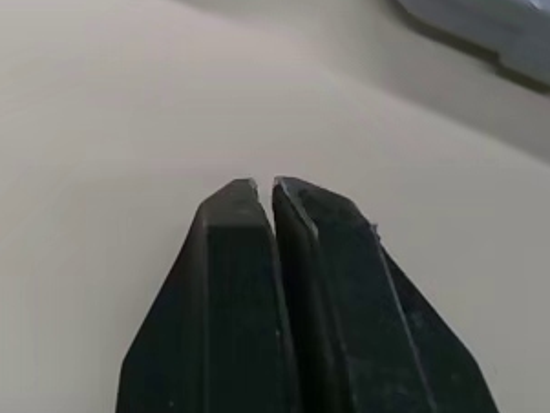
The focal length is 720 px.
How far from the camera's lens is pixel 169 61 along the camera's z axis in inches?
4.75

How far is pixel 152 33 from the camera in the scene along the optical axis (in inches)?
4.80

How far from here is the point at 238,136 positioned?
118 mm

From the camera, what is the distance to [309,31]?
0.125 metres

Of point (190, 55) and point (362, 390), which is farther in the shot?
point (190, 55)

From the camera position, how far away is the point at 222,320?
6.7 centimetres

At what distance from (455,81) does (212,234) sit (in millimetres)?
66

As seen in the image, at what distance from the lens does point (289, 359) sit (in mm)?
65

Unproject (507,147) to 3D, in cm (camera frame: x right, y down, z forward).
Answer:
(3.8, -1.0, 12.2)

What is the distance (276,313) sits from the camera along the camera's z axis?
2.69 inches

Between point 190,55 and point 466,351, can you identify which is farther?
point 190,55

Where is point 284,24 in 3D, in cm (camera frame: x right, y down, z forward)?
(0.2, -3.2, 12.5)

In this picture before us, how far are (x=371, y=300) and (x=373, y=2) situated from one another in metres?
0.074

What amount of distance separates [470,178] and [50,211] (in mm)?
67

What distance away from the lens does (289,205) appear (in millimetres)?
87

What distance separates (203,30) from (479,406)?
0.263ft

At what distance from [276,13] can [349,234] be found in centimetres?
6.0

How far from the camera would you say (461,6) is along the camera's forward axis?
0.111 metres

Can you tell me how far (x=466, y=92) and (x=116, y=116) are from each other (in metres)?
0.059

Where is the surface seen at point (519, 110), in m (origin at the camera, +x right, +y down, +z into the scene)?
(0.041, -0.016, 0.124)
